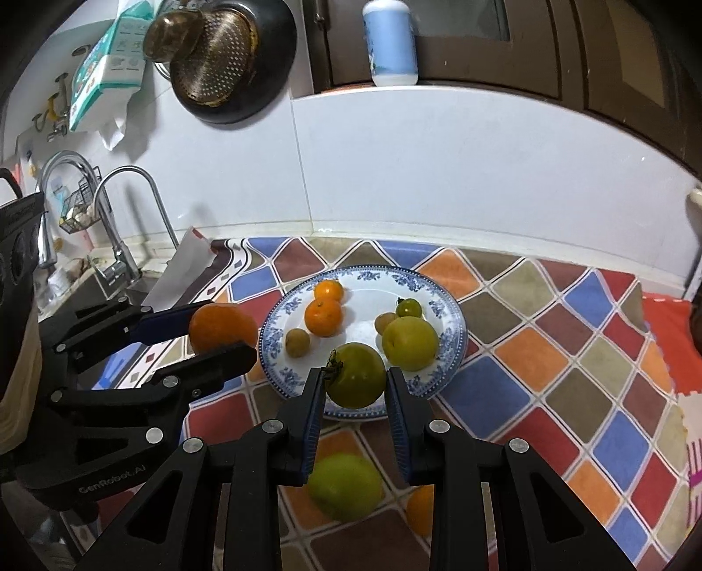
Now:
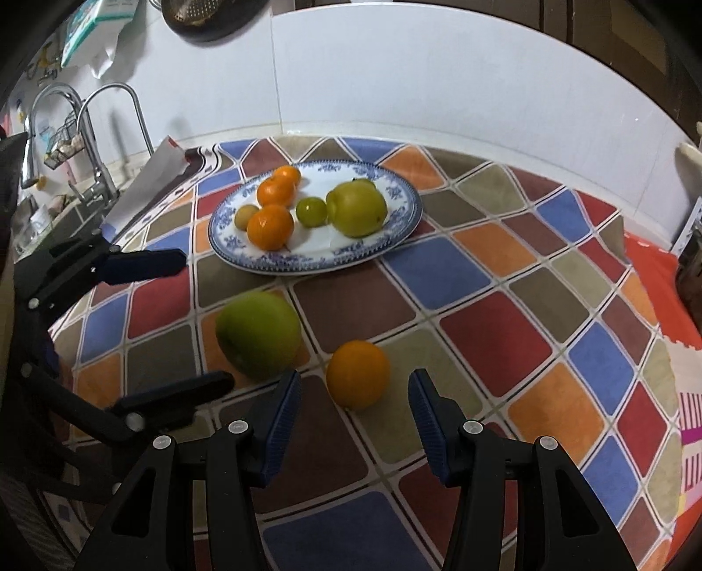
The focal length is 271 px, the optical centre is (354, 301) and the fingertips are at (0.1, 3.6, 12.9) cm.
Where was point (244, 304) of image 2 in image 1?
[334, 475]
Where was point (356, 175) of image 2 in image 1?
[397, 286]
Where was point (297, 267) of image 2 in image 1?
[363, 413]
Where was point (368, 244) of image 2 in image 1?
[424, 380]
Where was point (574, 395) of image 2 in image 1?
[596, 484]
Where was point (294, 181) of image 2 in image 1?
[339, 300]
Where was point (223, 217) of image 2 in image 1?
[272, 341]
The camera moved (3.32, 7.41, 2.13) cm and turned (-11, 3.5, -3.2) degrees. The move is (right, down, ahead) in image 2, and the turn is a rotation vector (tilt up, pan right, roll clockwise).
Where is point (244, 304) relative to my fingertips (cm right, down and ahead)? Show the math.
Match in image 1: (334, 475)
Lens distortion: too large to triangulate
Estimated depth ≈ 13.7 cm
Right of the camera ≈ -5.9 cm
Down from the camera ≈ 0.1 cm
Offset = (right, down, depth) − fingertips = (-5.9, 0.1, 13.7) − (0.1, 3.6, 12.9) = (-6.0, -3.5, 0.8) cm
Between the fingers? no
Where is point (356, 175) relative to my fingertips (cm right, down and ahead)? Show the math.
Match in image 1: (397, 286)
Lens distortion: too large to triangulate
Estimated depth ≈ 31.0 cm
Right of the camera ≈ 0.1 cm
Down from the camera ≈ -15.7 cm
Offset = (right, down, depth) − fingertips = (0.1, -15.7, 31.0) − (0.1, 3.6, 12.9) = (0.0, -19.3, 18.1) cm
Between the fingers? no
